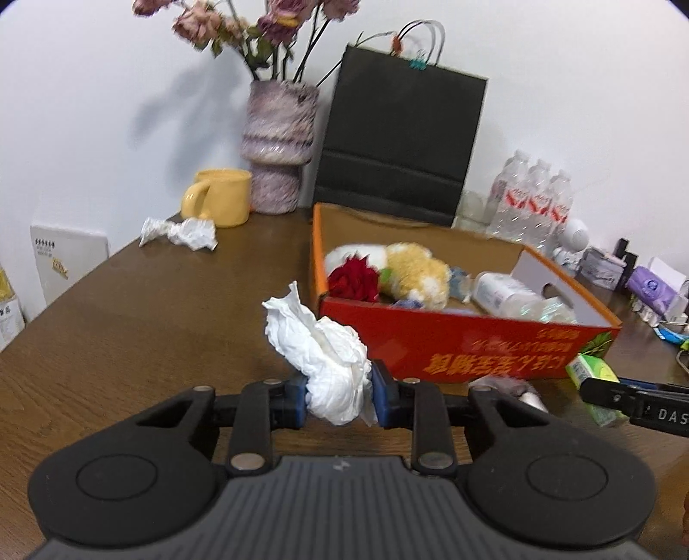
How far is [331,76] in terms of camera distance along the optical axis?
0.542 metres

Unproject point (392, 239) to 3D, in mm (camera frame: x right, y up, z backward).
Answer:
(67, 66, -431)

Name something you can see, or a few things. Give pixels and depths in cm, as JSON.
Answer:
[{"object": "yellow mug", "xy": [222, 202], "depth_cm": 45.8}, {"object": "crumpled white tissue", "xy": [323, 349], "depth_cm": 13.0}, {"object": "black paper bag", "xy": [401, 141], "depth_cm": 50.6}]

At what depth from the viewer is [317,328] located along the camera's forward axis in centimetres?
13.7

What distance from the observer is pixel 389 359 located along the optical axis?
0.758 ft

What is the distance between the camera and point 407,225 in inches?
16.53

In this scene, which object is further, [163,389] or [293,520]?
[163,389]

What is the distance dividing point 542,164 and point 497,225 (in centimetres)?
18.2

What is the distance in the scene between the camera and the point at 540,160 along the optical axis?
1.876ft

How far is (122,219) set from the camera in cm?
69.8

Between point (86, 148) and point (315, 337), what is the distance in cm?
91.8

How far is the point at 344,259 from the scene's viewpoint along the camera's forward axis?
0.336 m

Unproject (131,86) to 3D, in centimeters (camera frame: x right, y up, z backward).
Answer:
(-51.3, 49.0, -53.7)

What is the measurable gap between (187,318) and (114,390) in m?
0.104

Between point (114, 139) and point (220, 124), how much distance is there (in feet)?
1.028

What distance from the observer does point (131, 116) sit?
1.884 feet

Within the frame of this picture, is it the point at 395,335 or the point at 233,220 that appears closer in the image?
the point at 395,335

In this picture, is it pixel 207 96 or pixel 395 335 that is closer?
pixel 395 335
